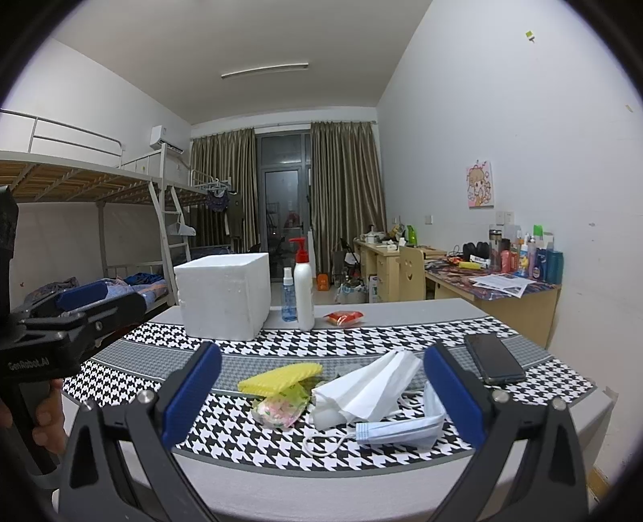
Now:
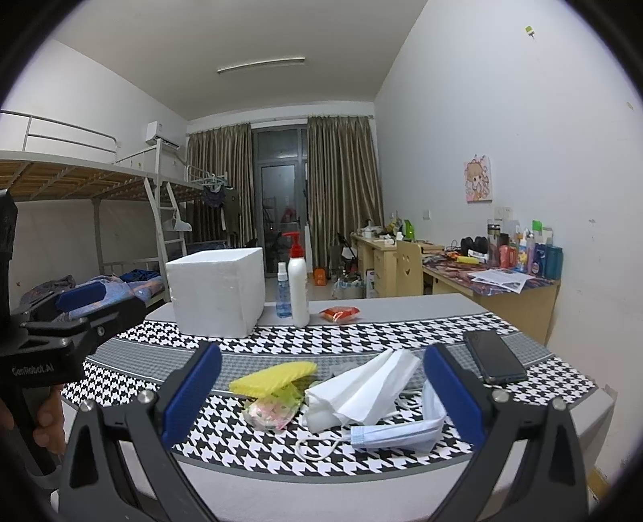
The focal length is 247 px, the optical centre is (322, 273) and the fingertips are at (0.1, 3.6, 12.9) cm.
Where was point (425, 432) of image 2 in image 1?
[426, 429]
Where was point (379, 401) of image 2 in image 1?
[383, 400]
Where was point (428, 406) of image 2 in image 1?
[429, 406]
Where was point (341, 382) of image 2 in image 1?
[346, 381]
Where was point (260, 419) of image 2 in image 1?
[268, 417]
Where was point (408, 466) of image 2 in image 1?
[411, 461]
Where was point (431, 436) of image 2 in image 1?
[432, 432]
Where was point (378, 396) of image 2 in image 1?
[381, 395]
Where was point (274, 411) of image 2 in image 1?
[282, 410]
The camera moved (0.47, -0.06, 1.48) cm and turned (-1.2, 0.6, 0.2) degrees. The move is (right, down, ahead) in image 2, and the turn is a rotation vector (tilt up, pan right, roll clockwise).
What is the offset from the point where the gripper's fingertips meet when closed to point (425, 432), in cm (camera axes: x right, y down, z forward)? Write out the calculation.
Same point in image 1: (426, 429)
Lens distortion: too large to triangulate
Estimated depth ~ 17.6 cm
Right of the camera ~ 9.4 cm
Down from the camera ~ 14.5 cm
Offset = (right, down, depth) - fingertips = (9.4, 14.5, 17.6) - (0.1, 3.6, 12.9) = (9.3, 10.9, 4.7) cm
Would closing now pinch that exact spot? no
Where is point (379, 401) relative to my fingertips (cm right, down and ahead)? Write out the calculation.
Same point in image 1: (383, 400)
Lens distortion: too large to triangulate
Estimated depth ~ 23.4 cm
Right of the camera ~ 6.2 cm
Down from the camera ~ 13.7 cm
Offset = (right, down, depth) - fingertips = (6.2, 13.7, 23.4) - (0.1, 3.6, 12.9) = (6.1, 10.1, 10.5) cm
Would closing now pinch that exact spot? no
